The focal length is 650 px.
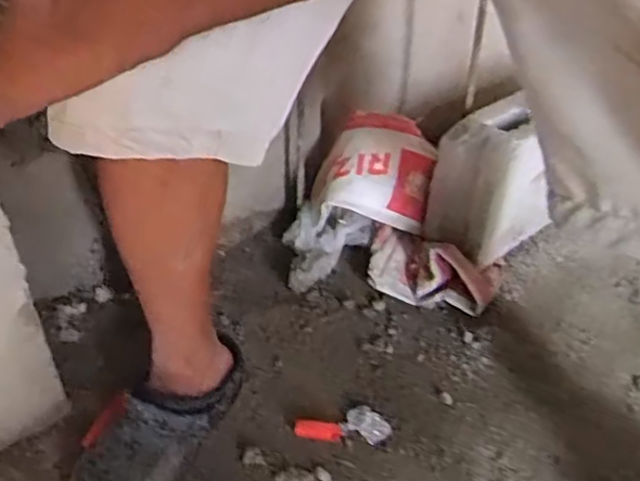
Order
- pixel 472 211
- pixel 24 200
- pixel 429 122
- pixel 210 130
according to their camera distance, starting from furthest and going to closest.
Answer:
1. pixel 429 122
2. pixel 472 211
3. pixel 24 200
4. pixel 210 130

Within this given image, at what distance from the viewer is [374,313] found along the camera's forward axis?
88.9 centimetres

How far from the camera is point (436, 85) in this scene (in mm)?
1082

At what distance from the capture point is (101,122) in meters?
0.497

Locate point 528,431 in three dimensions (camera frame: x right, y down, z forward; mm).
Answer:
(240, 223, 766)

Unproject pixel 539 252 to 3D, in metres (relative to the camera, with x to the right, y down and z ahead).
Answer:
(0.324, 0.021, 1.018)

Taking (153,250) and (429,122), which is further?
(429,122)

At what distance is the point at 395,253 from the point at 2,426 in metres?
0.566

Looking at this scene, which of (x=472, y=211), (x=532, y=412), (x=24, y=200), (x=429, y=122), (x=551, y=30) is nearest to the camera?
(x=551, y=30)

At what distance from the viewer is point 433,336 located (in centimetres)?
86.8

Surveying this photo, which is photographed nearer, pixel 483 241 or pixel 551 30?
pixel 551 30

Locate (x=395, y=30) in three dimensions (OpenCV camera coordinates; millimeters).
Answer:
(117, -335, 1112)

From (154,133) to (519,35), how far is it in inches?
10.26

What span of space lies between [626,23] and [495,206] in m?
0.544

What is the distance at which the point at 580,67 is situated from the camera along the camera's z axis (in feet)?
1.366

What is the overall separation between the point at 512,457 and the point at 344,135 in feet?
1.579

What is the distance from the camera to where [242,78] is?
1.659 ft

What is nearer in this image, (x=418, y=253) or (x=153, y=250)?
(x=153, y=250)

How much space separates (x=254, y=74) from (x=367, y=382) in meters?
0.428

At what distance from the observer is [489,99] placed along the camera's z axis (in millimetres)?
969

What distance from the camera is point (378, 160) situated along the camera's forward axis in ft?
2.985

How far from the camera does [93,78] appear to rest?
33.2 centimetres

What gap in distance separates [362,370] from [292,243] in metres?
0.247
